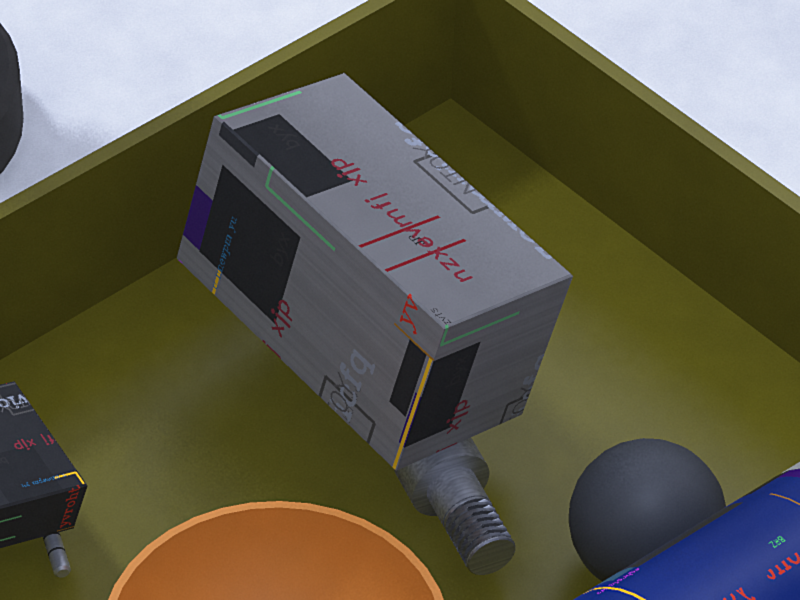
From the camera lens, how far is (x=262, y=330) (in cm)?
115.9

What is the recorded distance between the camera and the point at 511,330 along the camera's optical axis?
3.666ft

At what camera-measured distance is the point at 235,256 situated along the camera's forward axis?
1.158 metres

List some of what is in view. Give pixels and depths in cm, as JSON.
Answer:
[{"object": "ball", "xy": [638, 502], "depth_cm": 109.9}, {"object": "bolt", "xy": [460, 504], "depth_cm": 113.3}]

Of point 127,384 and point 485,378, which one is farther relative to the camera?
point 127,384

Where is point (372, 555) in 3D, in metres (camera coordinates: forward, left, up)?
(1.105, 0.010, -0.090)

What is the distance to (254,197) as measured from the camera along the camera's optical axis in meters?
1.139

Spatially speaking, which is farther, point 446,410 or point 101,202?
point 101,202

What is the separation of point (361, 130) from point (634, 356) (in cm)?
15.0

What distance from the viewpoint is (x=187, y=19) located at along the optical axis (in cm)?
136.0

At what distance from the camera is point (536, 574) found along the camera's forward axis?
1.142m

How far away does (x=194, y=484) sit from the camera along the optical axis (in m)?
1.169

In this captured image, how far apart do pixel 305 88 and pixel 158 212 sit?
95 mm

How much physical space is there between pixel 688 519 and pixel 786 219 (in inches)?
5.63

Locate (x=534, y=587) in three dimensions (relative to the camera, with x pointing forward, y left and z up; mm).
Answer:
(1138, -49, -104)

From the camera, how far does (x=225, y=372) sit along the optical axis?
1209 mm

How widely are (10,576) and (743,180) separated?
31.4 centimetres

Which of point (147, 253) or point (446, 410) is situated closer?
point (446, 410)
